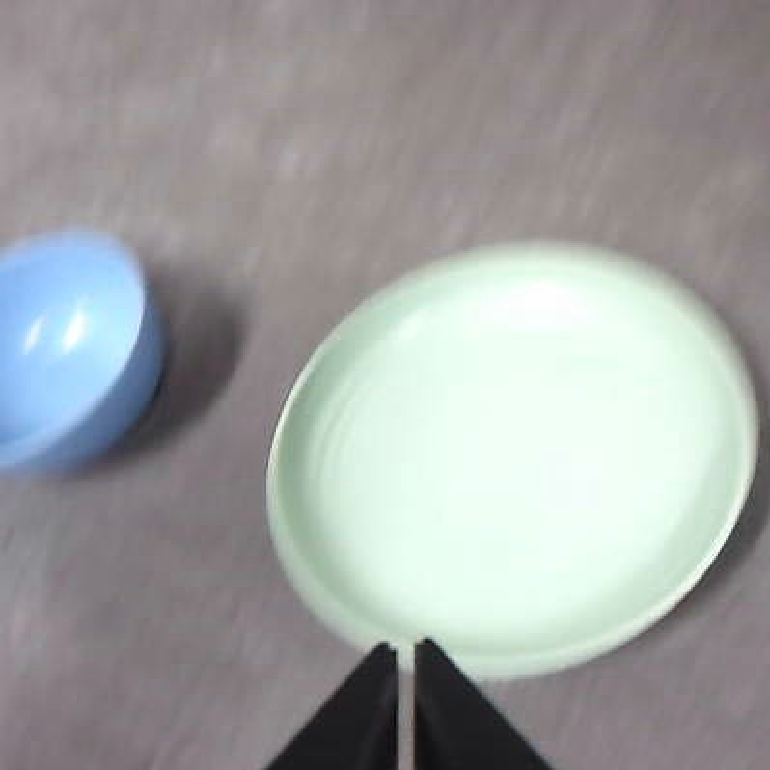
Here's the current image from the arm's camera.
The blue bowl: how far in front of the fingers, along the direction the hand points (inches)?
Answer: Still 15 in.
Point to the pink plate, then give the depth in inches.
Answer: I'd need a view that shows the pink plate, and this one doesn't.
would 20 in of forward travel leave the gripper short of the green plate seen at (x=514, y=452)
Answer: No
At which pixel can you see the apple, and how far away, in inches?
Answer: I can't see the apple here.
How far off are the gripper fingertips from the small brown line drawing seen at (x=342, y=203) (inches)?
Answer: There isn't a small brown line drawing in this view.
